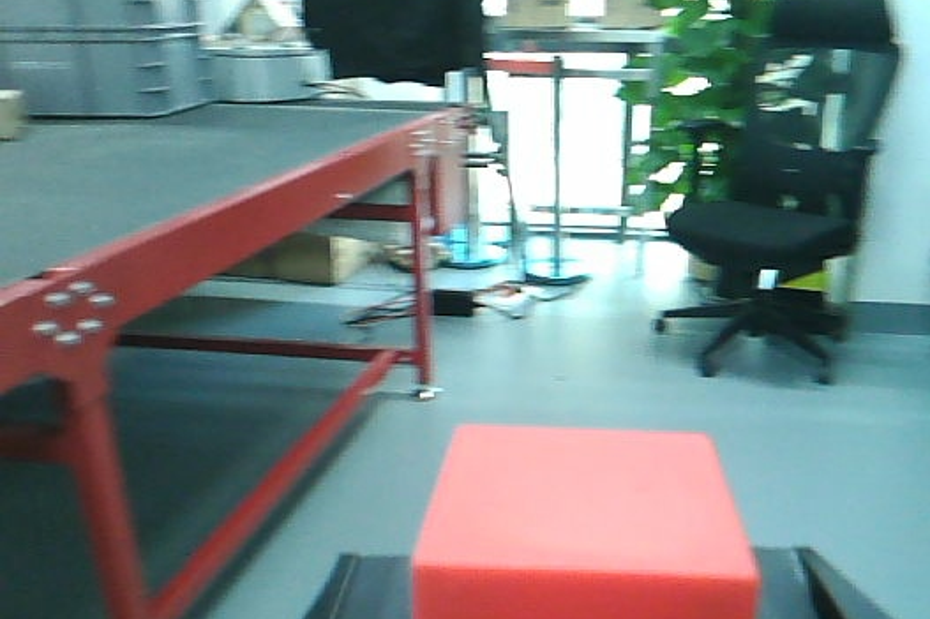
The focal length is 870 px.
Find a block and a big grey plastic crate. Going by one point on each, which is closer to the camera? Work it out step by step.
Block: pixel (586, 584), depth ≈ 8.2 cm
Big grey plastic crate: pixel (135, 73), depth ≈ 226.2 cm
Compare the depths: 8.2 < 226.2
Answer: block
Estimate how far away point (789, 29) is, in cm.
276.2
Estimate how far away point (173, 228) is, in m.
1.277
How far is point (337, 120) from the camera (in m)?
2.321
